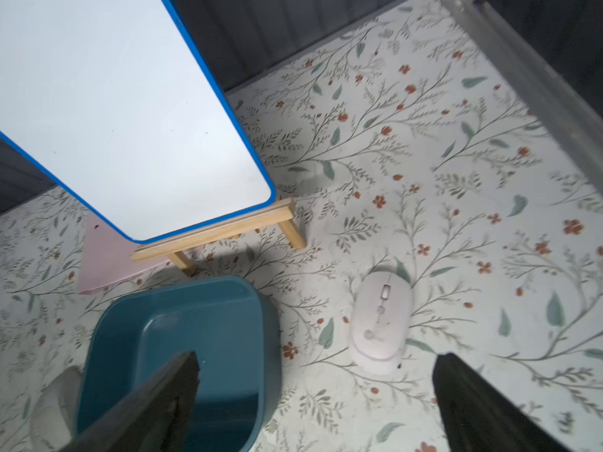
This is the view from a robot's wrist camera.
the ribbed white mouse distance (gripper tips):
19.0cm
